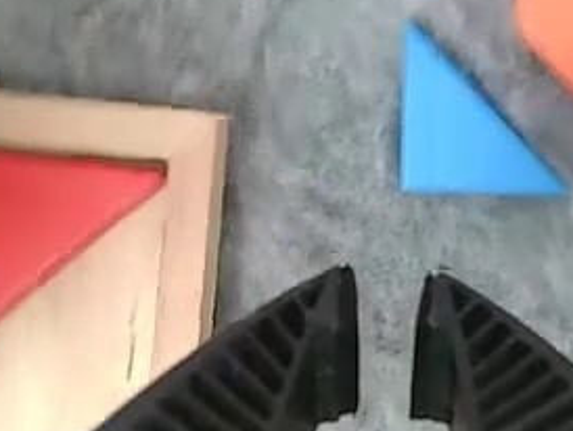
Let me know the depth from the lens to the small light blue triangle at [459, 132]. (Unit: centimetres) 18.5 centimetres.
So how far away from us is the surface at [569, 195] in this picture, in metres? 0.189 metres.
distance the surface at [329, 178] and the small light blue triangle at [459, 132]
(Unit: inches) 1.2 inches.
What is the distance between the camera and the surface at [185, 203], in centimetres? 19.8 centimetres.
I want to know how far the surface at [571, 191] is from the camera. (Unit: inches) 7.4 inches.
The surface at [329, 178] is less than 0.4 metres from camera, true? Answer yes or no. Yes.
